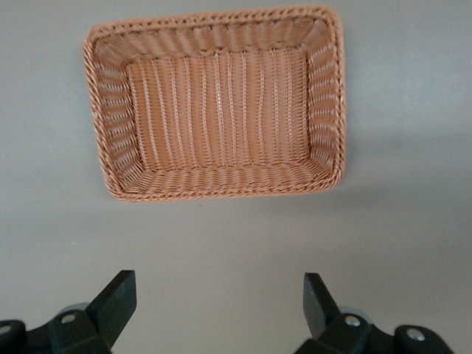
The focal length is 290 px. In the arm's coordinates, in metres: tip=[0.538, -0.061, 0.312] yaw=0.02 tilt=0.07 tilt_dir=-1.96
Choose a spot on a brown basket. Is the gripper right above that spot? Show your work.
Brown basket: pixel (221, 194)
Going straight down, the gripper lands at: (236, 195)
Offset right in the image ≈ -0.021 m
Offset up in the image ≈ 0.002 m
Image right, in the arm's axes = (cos(yaw), sin(yaw)) = (cos(0.02), sin(0.02)) = (1.000, 0.020)
Image up, in the arm's axes = (-sin(yaw), cos(yaw)) = (-0.020, 1.000)
Move = offset right × image right + offset up × image up = -0.021 × (1.000, 0.020) + 0.002 × (-0.020, 1.000) = (-0.021, 0.002) m
New position = tip + move = (0.538, -0.061) + (-0.021, 0.002) = (0.517, -0.059) m
Length of the move = √((-0.021)² + 0.002²) = 0.021 m
Lined up (within 0.02 m)? 0.021 ≥ 0.02, so no
